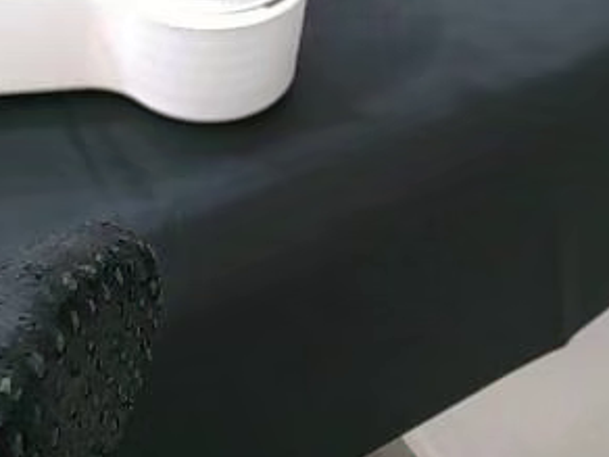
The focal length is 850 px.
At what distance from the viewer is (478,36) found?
0.319 m

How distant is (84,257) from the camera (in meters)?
0.084

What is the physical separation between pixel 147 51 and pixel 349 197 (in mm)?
76

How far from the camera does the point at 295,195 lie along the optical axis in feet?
0.871

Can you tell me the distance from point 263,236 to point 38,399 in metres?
0.190

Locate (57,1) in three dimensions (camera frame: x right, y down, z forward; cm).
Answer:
(-7.3, -6.7, 25.5)

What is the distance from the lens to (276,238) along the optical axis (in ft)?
0.865

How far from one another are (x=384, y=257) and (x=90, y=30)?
11.7 cm

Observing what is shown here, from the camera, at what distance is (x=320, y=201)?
269mm

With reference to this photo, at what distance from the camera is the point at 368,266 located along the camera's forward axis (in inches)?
11.17

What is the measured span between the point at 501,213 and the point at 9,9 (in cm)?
17.9

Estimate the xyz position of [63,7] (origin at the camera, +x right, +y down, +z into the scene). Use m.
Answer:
(-0.071, -0.065, 0.256)

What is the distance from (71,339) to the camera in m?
0.079

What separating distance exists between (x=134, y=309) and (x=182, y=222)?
0.522 feet

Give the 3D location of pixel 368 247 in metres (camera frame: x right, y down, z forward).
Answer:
(0.020, 0.006, 0.280)

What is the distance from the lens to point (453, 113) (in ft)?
0.971

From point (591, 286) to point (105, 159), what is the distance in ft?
0.698

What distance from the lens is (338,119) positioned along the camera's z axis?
0.280 metres
